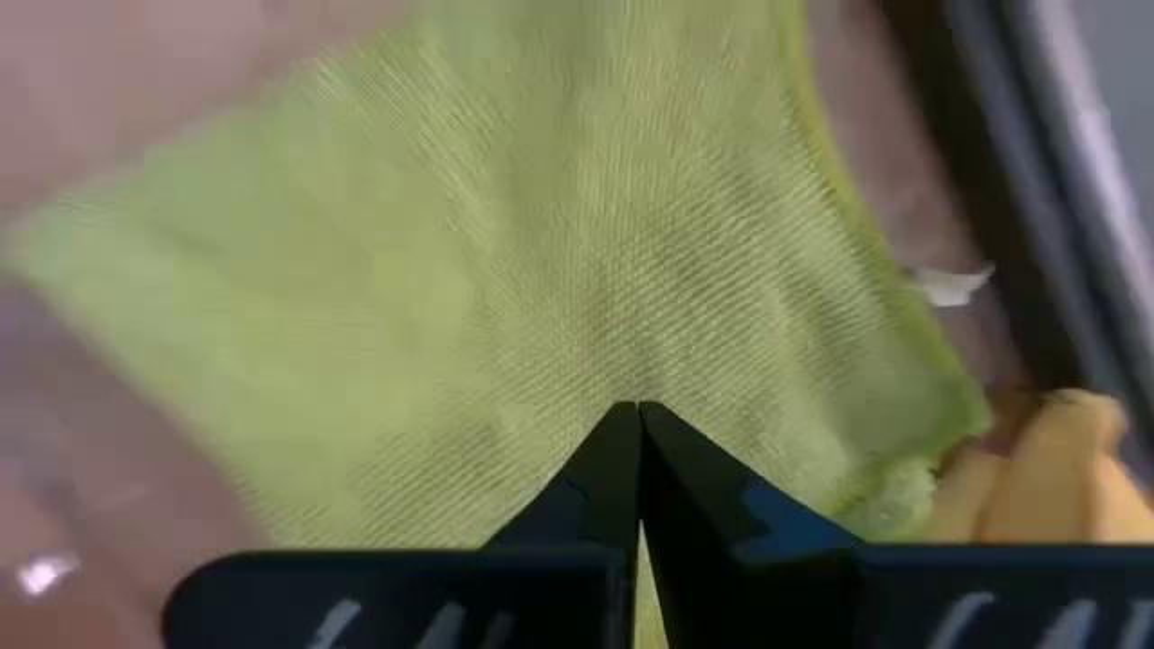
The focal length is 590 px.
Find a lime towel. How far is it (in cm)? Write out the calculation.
Position in the image: (541, 235)
Endpoints: (33, 282), (895, 264)
Size in the image = √((895 - 33)² + (282 - 264)²) = 862 px
True size ≈ 20.7 cm
Distance from the camera = focal length · true size / size in the image = 590 · 20.7 / 862 = 14.2 cm
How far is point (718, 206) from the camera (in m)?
0.143
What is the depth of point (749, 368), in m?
0.149
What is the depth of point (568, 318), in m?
0.146
